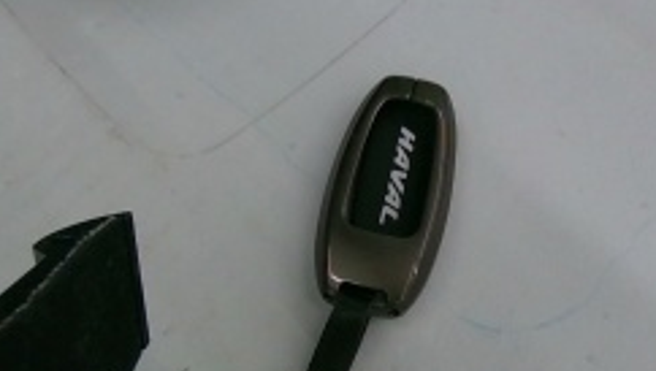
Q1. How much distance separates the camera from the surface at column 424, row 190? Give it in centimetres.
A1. About 19.4 cm.

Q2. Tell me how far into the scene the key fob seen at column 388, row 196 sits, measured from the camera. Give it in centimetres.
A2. About 19.3 cm.

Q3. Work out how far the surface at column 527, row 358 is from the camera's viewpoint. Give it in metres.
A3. About 0.185 m.

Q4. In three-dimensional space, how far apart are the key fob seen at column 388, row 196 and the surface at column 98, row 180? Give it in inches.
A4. About 4.2 in.

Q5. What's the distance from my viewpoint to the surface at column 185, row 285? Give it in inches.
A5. About 7.8 in.

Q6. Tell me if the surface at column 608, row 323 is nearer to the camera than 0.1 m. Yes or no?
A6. No.

